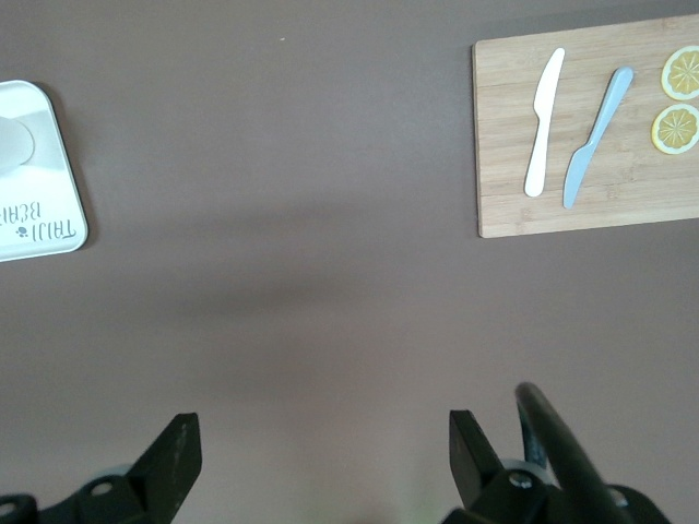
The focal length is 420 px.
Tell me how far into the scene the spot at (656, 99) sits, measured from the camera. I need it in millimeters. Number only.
506

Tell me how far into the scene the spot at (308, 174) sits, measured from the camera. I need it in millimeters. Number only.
550

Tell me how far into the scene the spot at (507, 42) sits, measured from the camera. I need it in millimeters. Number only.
494

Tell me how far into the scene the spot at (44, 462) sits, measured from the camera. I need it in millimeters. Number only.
668

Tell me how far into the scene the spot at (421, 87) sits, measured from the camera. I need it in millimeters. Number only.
522

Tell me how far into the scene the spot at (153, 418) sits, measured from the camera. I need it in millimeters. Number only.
644

